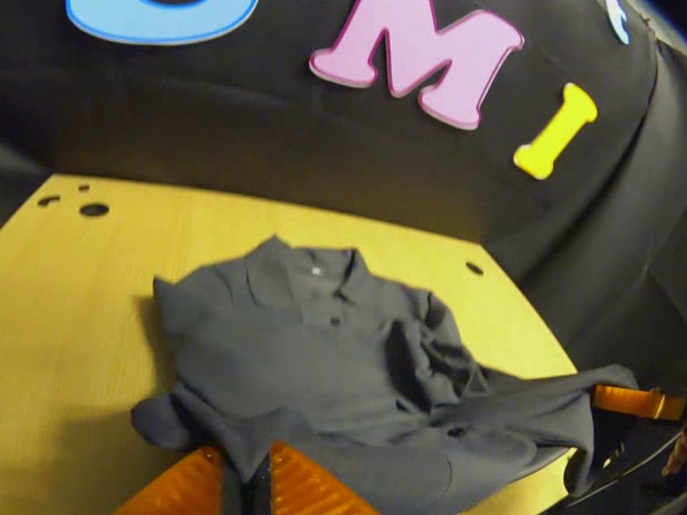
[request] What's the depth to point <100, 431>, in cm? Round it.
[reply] 22
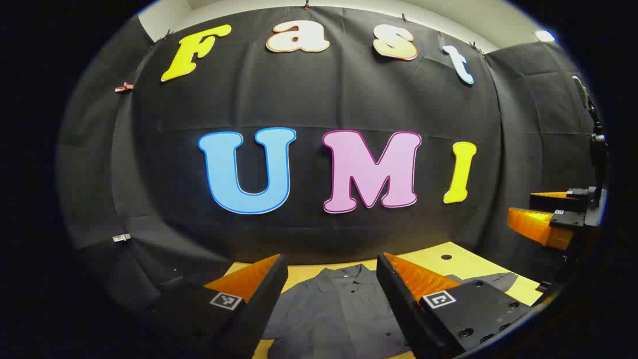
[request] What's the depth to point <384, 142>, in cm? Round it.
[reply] 58
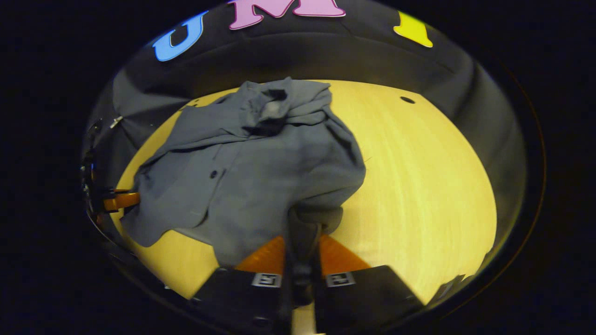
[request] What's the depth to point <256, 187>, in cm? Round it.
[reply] 18
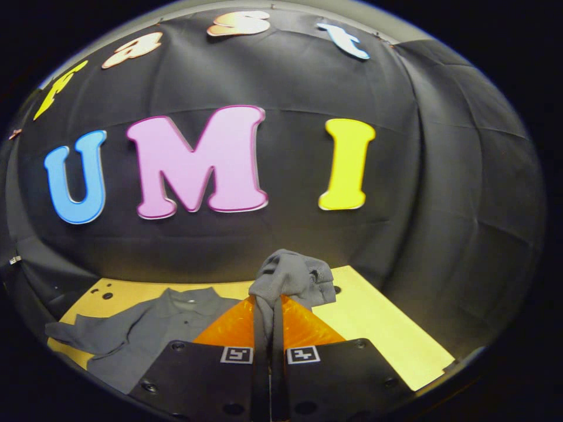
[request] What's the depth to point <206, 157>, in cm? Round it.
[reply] 40
